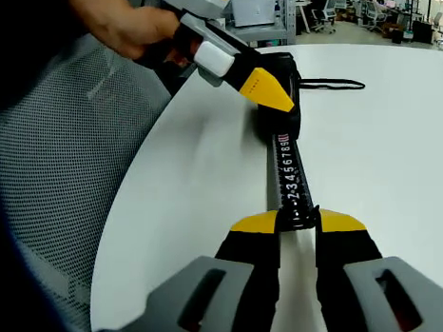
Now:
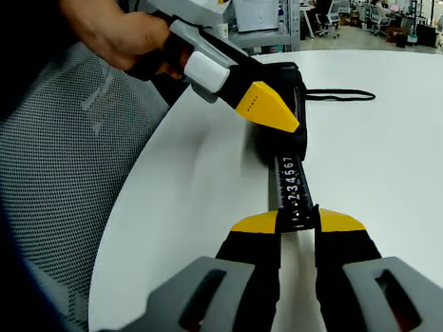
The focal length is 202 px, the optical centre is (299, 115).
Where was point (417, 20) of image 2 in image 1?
[414, 16]
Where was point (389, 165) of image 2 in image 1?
[376, 145]
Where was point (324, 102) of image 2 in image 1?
[317, 90]
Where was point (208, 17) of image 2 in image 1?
[214, 11]
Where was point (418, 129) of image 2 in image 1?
[405, 115]
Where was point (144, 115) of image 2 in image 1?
[147, 104]
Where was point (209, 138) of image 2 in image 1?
[211, 122]
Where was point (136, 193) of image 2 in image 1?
[142, 173]
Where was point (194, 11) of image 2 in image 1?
[201, 6]
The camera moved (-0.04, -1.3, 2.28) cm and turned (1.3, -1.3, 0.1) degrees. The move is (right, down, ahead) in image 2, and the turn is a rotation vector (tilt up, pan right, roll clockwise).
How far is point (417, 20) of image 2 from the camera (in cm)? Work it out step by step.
In image 1: (414, 16)
Lens distortion: too large to triangulate
Depth ≈ 399.8 cm
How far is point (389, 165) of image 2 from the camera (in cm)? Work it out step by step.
In image 1: (376, 145)
Lens distortion: too large to triangulate
Depth ≈ 19.0 cm
